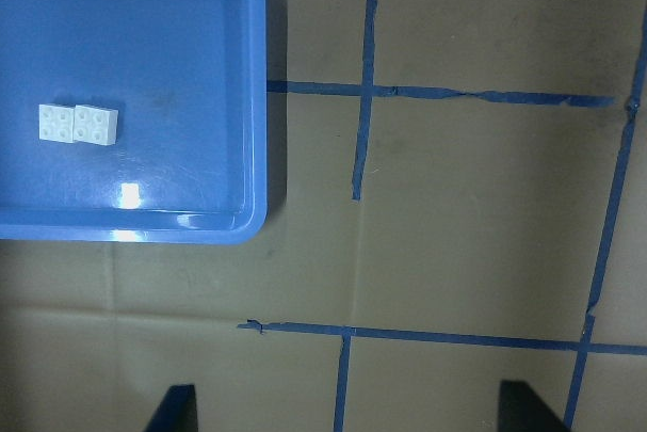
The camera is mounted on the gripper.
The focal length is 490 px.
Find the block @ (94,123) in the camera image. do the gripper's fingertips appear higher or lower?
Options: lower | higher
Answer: lower
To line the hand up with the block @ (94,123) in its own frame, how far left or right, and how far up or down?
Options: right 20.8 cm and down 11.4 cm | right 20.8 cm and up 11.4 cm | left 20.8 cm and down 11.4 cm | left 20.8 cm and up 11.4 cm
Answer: left 20.8 cm and up 11.4 cm
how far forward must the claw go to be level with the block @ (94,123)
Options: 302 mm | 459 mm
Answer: 302 mm
